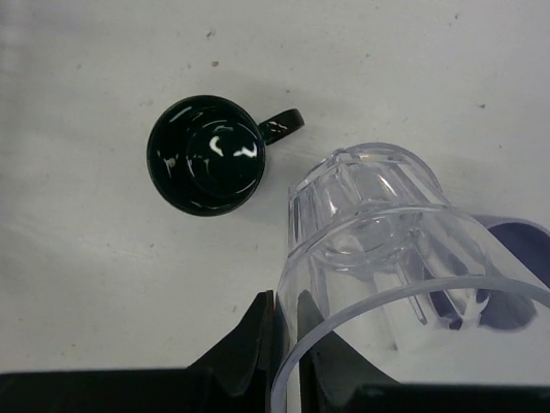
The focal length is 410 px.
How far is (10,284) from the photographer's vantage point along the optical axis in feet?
1.354

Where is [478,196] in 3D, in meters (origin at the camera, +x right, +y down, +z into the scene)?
(0.192, -0.009, 0.377)

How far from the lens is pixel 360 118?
370mm

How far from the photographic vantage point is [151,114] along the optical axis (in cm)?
37.9

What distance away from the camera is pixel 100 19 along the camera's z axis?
1.207 ft

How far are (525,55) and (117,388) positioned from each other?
1.402 ft

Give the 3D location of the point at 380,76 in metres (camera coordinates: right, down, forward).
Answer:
(0.095, -0.116, 0.364)

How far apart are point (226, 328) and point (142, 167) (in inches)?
12.90

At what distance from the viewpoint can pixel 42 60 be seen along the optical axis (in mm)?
376

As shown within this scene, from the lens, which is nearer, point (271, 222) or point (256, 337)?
point (256, 337)

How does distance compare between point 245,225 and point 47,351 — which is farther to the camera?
point 245,225

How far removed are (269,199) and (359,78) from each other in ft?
0.449

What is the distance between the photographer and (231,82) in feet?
1.217

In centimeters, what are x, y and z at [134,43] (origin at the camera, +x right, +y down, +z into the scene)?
(-12.6, -14.6, 37.0)

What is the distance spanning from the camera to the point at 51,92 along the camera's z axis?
380 millimetres

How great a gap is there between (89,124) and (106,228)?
0.100 metres

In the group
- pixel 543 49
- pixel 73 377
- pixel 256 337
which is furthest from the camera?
pixel 543 49

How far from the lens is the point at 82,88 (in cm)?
37.8

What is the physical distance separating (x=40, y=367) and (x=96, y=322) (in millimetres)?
428

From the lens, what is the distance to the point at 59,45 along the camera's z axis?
37.3 centimetres

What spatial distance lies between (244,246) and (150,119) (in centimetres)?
14.7

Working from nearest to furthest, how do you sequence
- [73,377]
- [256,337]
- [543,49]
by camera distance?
[73,377] → [256,337] → [543,49]

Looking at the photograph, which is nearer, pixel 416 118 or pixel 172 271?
pixel 416 118
